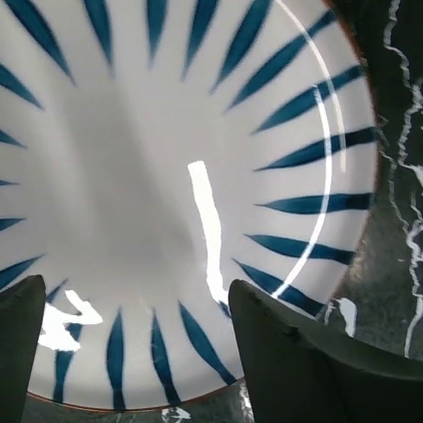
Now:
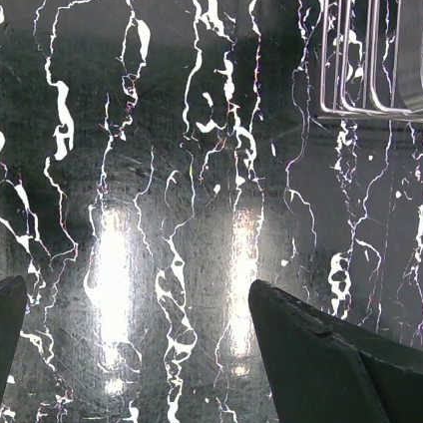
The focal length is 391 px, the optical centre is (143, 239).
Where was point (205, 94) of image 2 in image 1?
out of view
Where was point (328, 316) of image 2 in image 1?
on the gripper
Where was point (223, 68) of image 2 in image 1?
out of view
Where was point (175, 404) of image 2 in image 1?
out of view
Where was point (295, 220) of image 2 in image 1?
out of view
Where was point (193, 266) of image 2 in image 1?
out of view
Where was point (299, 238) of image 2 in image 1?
out of view
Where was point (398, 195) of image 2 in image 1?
out of view
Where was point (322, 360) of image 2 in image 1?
on the gripper
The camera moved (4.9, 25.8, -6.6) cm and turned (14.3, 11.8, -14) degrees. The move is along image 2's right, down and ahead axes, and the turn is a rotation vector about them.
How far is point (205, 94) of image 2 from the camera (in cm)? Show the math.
Same point in image 1: out of view, so can't triangulate
Estimated depth ≈ 29.3 cm
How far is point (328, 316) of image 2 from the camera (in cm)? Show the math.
Same point in image 1: it moves with the camera, so can't triangulate
Estimated depth ≈ 10.6 cm
